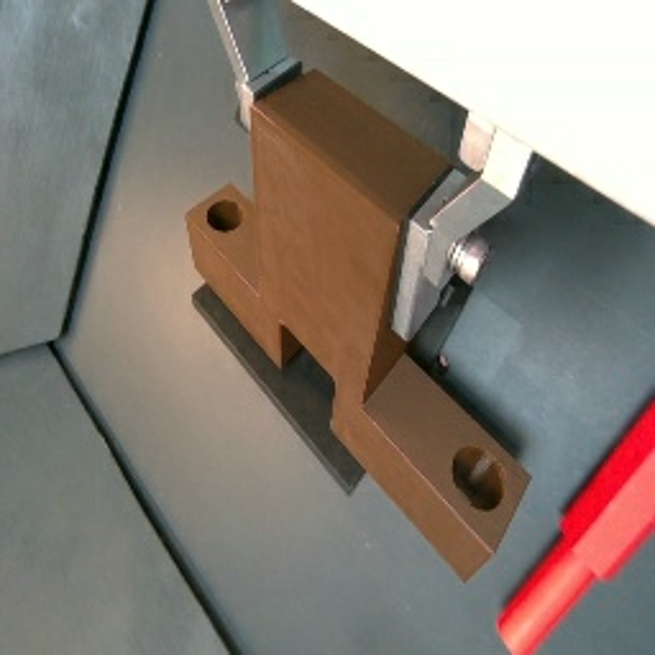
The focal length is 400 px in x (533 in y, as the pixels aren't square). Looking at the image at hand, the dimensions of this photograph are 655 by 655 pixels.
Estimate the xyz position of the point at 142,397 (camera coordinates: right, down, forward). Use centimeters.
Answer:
(-13.8, 4.1, 30.8)

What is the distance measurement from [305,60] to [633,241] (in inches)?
6.82

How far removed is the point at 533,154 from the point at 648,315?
0.373ft

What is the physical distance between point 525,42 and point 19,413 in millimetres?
403

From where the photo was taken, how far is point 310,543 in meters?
0.24

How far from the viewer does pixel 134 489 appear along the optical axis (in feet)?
1.04

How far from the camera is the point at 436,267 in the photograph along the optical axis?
4.14 inches

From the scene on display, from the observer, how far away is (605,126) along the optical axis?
6.1 cm

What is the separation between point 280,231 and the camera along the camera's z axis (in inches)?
5.67

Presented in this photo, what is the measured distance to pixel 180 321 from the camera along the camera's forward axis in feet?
0.93

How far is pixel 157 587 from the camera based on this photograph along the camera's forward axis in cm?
28.0

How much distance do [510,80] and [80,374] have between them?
0.37 meters

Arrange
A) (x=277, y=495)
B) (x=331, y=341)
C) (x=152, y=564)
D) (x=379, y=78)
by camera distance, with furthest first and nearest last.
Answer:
(x=152, y=564) → (x=277, y=495) → (x=379, y=78) → (x=331, y=341)

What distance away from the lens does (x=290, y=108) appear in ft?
0.42

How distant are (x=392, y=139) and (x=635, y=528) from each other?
0.450 ft

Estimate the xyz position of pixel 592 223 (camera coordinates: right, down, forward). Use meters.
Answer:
(0.112, -0.032, 0.163)

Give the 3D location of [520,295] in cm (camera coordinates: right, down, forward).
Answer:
(9.0, -1.1, 17.8)

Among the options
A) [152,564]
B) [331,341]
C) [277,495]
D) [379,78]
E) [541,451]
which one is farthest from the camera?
[152,564]

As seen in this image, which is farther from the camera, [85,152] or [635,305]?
[85,152]

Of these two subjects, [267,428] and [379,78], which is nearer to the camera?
[379,78]

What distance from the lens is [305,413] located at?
197 millimetres

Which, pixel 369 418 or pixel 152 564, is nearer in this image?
pixel 369 418

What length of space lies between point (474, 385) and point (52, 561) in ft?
1.00
